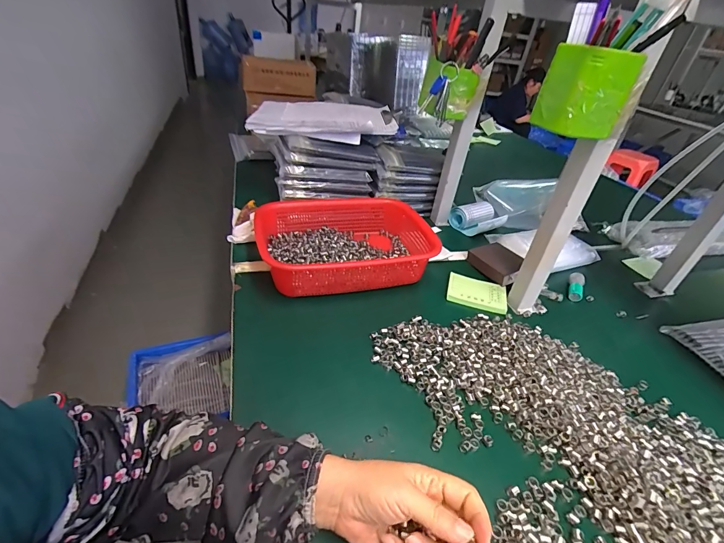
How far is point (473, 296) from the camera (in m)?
0.592
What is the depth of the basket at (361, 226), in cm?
61.4
